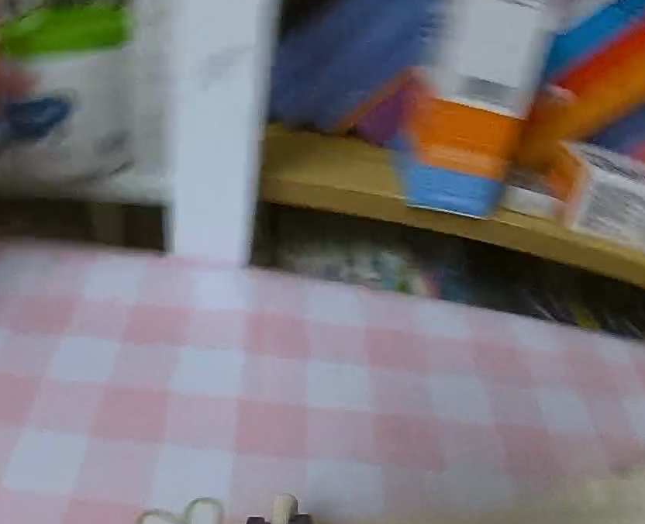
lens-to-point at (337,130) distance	13.3 inches
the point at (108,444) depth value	7.2 inches
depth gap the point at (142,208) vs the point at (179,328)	3.6 inches
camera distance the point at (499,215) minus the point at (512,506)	4.2 inches
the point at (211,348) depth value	9.1 inches
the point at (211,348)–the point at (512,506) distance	5.3 inches
